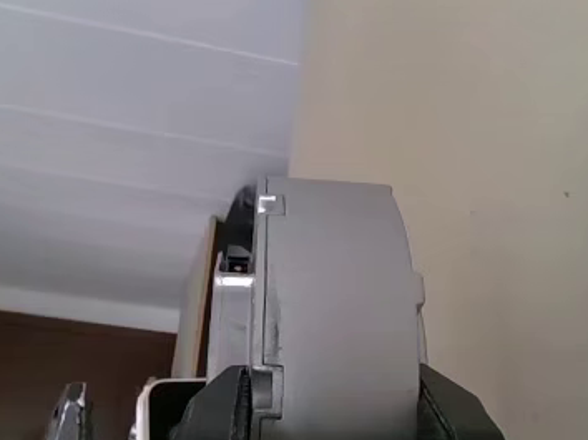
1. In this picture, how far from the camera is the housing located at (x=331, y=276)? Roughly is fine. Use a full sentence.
From the lens, the housing located at (x=331, y=276) is about 4 inches away.
